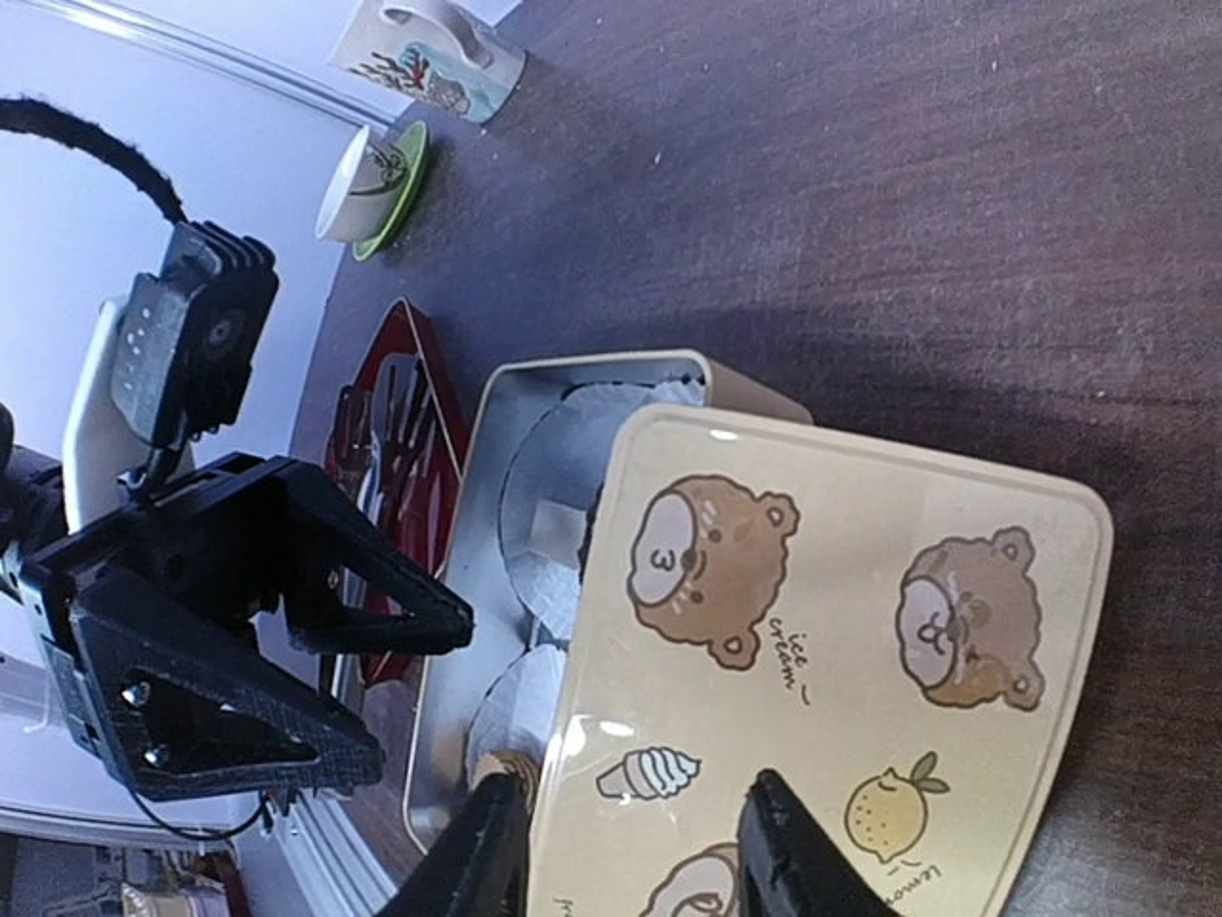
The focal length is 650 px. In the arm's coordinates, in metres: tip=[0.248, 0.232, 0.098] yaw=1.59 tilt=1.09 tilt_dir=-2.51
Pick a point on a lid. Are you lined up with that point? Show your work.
Lid: at (860, 616)
Going straight down, the gripper lands at: (819, 768)
Offset right in the picture: about 0.014 m
Offset up in the picture: about 0.033 m
Picture right, in the arm's axes = (cos(yaw), sin(yaw)) = (cos(1.59), sin(1.59)) = (-0.019, 1.000)
Picture up, in the arm's axes = (-sin(yaw), cos(yaw)) = (-1.000, -0.019)
Move = offset right * picture right + offset up * picture up = 0.014 * (-0.019, 1.000) + 0.033 * (-1.000, -0.019) = (-0.033, 0.013) m
Target = tip + move = (0.248, 0.232) + (-0.033, 0.013) = (0.215, 0.245) m
Distance to move = sqrt((-0.033)^2 + 0.013^2) = 0.035 m
Lined up (within 0.02 m)? 0.035 >= 0.02, so no
